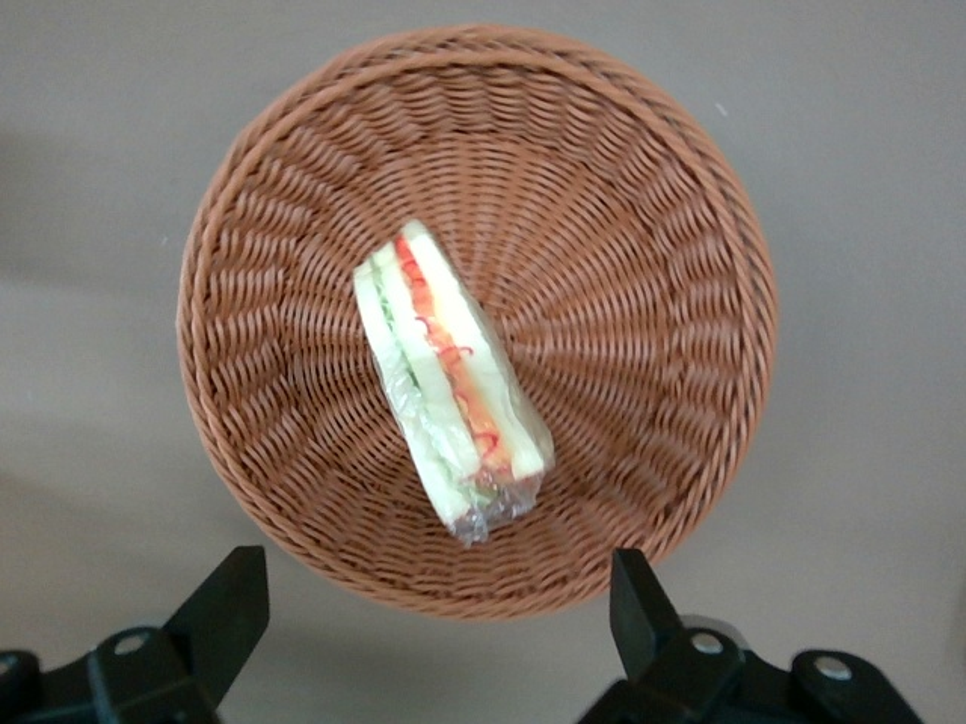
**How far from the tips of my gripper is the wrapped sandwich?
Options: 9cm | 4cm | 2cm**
9cm

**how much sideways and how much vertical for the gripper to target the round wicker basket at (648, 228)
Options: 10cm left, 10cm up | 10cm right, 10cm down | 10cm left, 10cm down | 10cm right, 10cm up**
10cm right, 10cm up

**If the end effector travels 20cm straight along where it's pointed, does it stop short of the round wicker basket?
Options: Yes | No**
No

